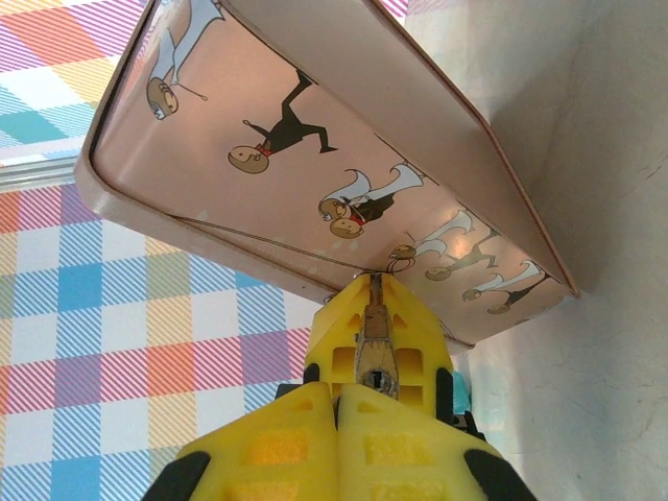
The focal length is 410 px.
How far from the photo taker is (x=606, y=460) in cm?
23.2

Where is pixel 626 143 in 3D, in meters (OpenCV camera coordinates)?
(0.134, -0.049, 0.183)

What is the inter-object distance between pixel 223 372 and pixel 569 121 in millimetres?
668

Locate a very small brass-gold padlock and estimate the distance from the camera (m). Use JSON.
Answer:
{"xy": [377, 360], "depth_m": 0.141}

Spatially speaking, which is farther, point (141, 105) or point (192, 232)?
point (192, 232)

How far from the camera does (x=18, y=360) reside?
30.03 inches

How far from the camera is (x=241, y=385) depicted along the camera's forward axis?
28.62 inches

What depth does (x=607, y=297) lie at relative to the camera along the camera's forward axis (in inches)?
8.32

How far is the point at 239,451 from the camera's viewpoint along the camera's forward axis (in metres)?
0.065

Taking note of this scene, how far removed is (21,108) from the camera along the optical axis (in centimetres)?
66.5

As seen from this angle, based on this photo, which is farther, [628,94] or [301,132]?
[628,94]

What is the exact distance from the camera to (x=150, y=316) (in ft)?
2.516

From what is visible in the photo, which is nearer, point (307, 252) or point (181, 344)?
point (307, 252)

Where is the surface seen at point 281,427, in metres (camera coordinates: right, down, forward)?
(-0.008, 0.031, 0.072)

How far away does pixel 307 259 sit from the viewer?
0.527ft

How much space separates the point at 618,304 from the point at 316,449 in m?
0.202

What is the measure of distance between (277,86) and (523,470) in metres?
0.390

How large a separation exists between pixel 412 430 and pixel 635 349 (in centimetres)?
18.3
